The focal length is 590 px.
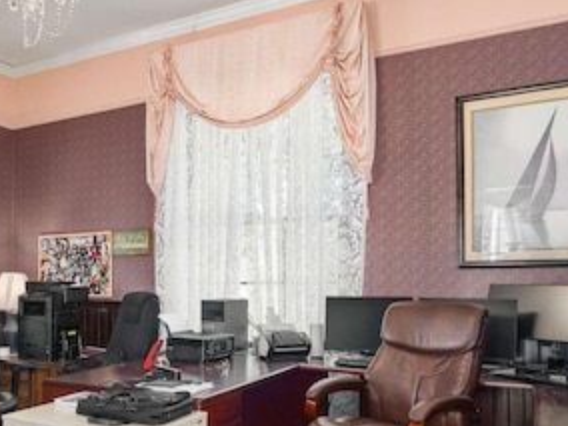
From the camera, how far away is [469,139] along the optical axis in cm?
416

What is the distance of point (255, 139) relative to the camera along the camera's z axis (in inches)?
183

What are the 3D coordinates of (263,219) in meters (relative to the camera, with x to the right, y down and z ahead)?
(-0.18, 0.06, 4.55)

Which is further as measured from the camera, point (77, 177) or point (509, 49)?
point (77, 177)

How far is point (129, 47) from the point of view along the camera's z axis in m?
5.20

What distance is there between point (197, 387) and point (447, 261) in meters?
2.06

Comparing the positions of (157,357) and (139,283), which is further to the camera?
(139,283)

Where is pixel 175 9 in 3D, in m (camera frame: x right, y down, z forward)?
(-0.89, -1.58, 4.81)

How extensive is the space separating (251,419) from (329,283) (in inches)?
44.1

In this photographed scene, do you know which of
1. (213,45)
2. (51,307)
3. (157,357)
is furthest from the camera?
(213,45)

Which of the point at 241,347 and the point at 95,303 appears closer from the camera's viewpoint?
the point at 241,347

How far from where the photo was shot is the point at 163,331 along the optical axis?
12.7ft

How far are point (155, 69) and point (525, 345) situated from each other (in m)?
3.35

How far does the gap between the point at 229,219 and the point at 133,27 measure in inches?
72.2

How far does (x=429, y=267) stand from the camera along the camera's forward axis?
414 cm

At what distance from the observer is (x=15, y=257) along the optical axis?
546 cm

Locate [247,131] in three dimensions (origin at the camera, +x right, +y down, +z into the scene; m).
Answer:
(-0.31, -0.61, 4.69)

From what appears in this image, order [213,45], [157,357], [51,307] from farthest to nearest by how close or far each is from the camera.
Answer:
[213,45], [51,307], [157,357]

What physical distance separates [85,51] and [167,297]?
238 cm

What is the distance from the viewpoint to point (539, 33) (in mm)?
4127

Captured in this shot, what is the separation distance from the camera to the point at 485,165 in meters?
4.10

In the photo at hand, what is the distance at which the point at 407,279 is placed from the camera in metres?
4.18

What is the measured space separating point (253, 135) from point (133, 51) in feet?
4.71
